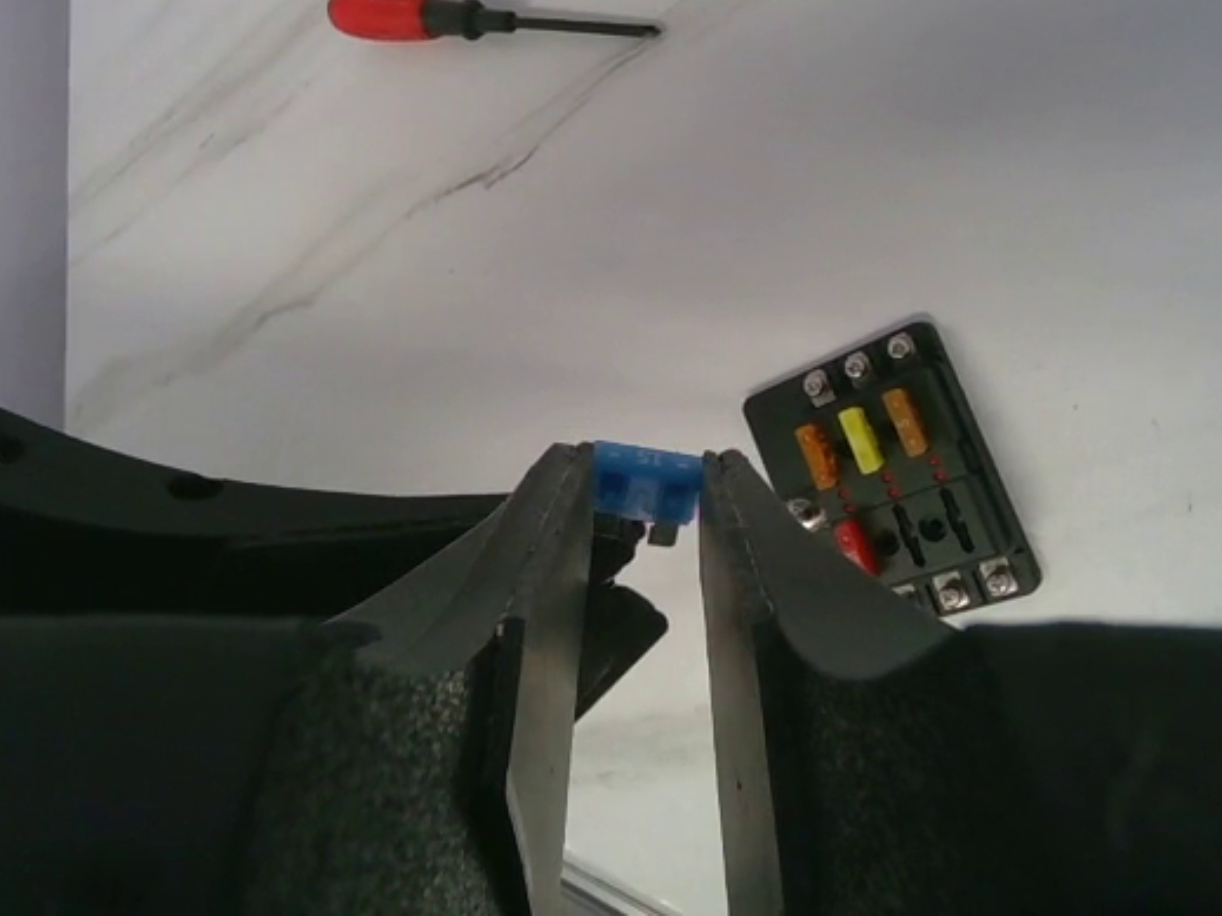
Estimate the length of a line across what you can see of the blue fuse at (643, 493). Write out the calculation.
Actual size ≈ 1.2 cm
Edge pixels: (639, 522), (650, 447)
Size in the image = √((650 − 639)² + (522 − 447)²) = 76 px
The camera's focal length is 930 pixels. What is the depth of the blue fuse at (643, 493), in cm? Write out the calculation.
Distance = focal length × actual size / size in the image = 930 × 1.2 / 76 = 14.7 cm
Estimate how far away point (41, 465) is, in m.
0.160
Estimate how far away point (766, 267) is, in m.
0.312
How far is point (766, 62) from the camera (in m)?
0.307
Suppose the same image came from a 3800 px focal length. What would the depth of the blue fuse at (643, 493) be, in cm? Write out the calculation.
Distance = focal length × actual size / size in the image = 3800 × 1.2 / 76 = 60.0 cm
